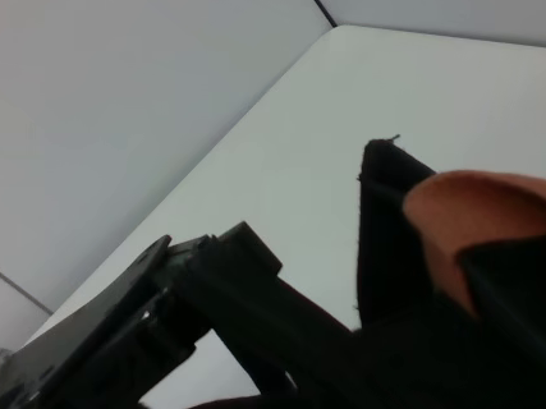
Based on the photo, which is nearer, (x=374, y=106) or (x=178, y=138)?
(x=374, y=106)

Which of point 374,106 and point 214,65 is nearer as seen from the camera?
point 374,106

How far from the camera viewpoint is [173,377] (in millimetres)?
549

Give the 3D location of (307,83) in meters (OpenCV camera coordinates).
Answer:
(0.032, -0.112, 0.717)

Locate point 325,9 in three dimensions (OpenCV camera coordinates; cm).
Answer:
(5.2, -19.3, 76.5)

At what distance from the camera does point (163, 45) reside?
0.72 meters

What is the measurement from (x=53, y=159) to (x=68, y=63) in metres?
0.09

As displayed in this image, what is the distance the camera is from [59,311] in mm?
727

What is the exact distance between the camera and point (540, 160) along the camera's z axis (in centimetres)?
46.4

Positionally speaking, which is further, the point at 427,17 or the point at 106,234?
the point at 106,234

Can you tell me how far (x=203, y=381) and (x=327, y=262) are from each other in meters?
0.12

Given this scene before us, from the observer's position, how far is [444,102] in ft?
1.85

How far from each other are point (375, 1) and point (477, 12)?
125 mm

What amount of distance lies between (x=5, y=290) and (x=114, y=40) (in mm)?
251

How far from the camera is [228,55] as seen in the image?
2.461 feet

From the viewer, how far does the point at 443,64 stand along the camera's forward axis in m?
0.60

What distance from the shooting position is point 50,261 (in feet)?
2.41

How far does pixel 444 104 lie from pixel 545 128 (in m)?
0.10

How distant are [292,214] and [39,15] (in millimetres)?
281

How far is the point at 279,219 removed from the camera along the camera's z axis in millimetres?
596

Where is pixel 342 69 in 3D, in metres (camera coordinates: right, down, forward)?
(0.062, -0.122, 0.694)
